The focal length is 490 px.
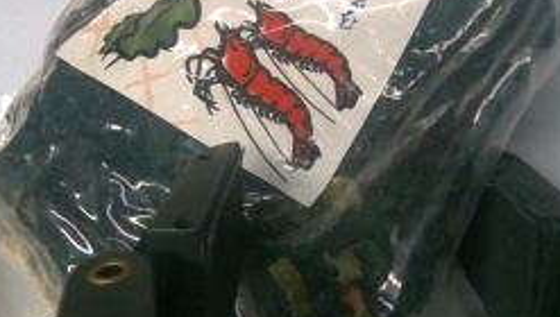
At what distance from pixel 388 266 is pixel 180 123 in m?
0.057

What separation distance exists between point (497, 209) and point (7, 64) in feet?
0.718

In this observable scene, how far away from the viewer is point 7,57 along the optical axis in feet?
0.740

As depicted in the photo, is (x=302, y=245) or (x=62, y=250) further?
(x=62, y=250)

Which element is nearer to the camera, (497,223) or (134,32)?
(497,223)

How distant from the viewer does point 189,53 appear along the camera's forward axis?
11.8 cm

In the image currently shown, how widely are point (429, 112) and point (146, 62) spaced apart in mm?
74

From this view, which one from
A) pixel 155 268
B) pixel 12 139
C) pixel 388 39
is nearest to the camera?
pixel 155 268

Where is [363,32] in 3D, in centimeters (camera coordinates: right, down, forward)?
(1.8, -2.6, 10.1)

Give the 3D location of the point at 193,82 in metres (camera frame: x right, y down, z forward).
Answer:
(-0.019, -0.017, 0.114)

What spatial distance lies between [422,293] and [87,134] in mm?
89

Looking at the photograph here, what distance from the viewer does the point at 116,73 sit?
0.126 metres

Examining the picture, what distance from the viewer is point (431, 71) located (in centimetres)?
8.0

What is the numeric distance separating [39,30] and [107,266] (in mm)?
192

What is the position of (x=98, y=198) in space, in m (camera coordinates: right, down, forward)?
(-0.040, 0.009, 0.112)

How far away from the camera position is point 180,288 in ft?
0.224

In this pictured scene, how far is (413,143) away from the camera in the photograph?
7.9 centimetres

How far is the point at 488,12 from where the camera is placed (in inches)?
3.15

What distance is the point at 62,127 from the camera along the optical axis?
0.424ft

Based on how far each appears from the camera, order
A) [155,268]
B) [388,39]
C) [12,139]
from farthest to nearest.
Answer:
[12,139]
[388,39]
[155,268]

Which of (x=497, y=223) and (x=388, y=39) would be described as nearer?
(x=497, y=223)

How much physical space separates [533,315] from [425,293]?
15 mm

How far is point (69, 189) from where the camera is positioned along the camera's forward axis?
12.1cm
